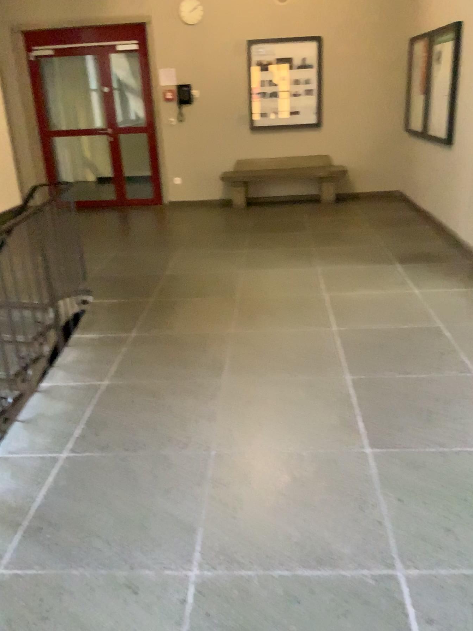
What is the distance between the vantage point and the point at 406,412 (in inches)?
109

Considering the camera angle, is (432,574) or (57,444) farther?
(57,444)

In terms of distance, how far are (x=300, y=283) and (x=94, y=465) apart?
2.54 metres

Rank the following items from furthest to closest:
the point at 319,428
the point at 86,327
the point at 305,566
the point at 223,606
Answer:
the point at 86,327
the point at 319,428
the point at 305,566
the point at 223,606

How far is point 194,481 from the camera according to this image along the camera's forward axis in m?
2.39

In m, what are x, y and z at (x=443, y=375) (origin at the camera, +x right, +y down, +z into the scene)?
(1.12, 0.33, 3.08)

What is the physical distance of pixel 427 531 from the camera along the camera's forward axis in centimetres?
203

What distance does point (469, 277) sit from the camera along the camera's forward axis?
4491 millimetres

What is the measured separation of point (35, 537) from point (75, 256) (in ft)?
7.68

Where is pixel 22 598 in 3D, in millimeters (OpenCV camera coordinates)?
(-696, 919, 1873)

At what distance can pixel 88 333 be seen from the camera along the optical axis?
3.90 m

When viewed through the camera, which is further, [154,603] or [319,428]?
[319,428]

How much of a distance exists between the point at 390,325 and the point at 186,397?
1.49 meters

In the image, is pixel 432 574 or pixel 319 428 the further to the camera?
pixel 319 428

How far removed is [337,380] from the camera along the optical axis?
3.09 meters

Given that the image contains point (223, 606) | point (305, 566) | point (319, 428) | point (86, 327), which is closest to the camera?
point (223, 606)

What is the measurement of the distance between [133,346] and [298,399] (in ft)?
4.04

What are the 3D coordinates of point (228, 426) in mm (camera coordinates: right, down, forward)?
(-36, 535, 2762)

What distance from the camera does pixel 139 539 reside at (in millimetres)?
2082

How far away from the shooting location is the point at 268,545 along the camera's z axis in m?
2.03

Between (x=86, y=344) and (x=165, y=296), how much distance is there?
2.96 ft

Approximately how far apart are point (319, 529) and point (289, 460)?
0.43m

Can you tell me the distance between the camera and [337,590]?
1.83m
